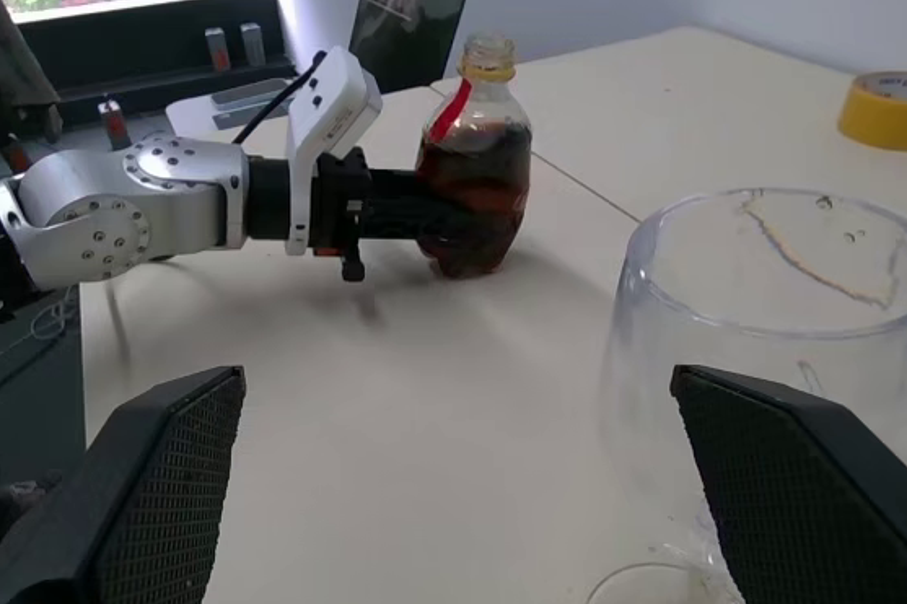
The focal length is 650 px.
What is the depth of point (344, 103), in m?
0.352
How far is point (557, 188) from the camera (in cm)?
53.8
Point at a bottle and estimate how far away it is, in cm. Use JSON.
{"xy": [474, 153], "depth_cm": 39.2}
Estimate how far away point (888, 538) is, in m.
0.060
